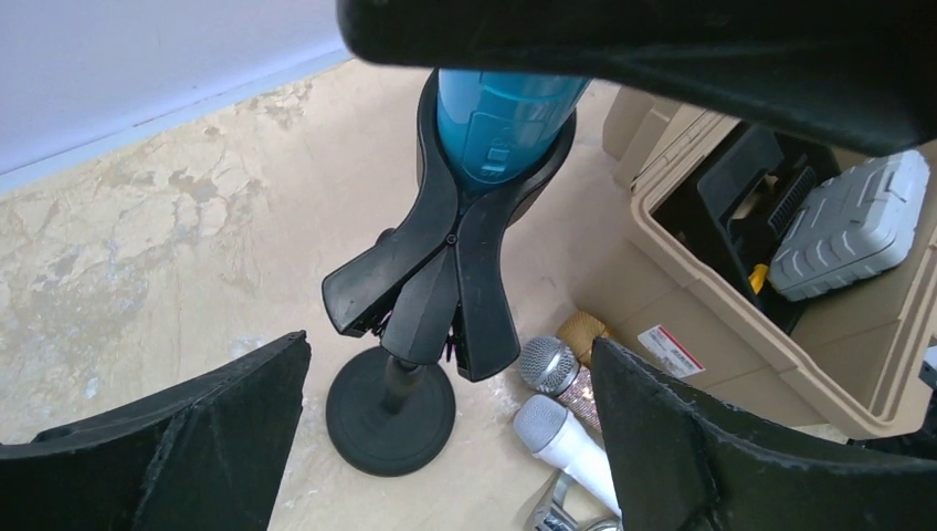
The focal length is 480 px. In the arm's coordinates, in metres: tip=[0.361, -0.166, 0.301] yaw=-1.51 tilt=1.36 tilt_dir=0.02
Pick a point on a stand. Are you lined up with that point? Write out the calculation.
Stand: pixel (389, 415)
Where the gripper would land, going straight down: (450, 347)
Gap right in the picture ~ -0.012 m
Gap up in the picture ~ 0.039 m (as if seen from straight overhead; perspective puts the point's pixel below the landing spot)
Picture right, in the arm's axes = (cos(yaw), sin(yaw)) = (cos(-1.51), sin(-1.51)) = (0.061, -0.998)
Picture up, in the arm's axes = (-sin(yaw), cos(yaw)) = (0.998, 0.061)
Move = gap right * picture right + gap up * picture up = -0.012 * (0.061, -0.998) + 0.039 * (0.998, 0.061) = (0.038, 0.014) m
Target = tip + move = (0.361, -0.166) + (0.038, 0.014) = (0.399, -0.152) m
Distance to move = sqrt(0.038**2 + 0.014**2) = 0.040 m
Lined up (within 0.02 m)? 0.040 >= 0.02, so no
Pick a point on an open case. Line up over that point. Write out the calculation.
Open case: pixel (840, 365)
Where the gripper would land, going straight down: (450, 347)
Gap right in the picture ~ 0.351 m
Gap up in the picture ~ 0.072 m (as if seen from straight overhead; perspective puts the point's pixel below the landing spot)
Picture right, in the arm's axes = (cos(yaw), sin(yaw)) = (cos(-1.51), sin(-1.51)) = (0.061, -0.998)
Picture up, in the arm's axes = (-sin(yaw), cos(yaw)) = (0.998, 0.061)
Move = gap right * picture right + gap up * picture up = 0.351 * (0.061, -0.998) + 0.072 * (0.998, 0.061) = (0.093, -0.346) m
Target = tip + move = (0.361, -0.166) + (0.093, -0.346) = (0.454, -0.512) m
Distance to move = sqrt(0.093**2 + (-0.346)**2) = 0.358 m
Lined up before moving (within 0.02 m)? 0.358 >= 0.02, so no
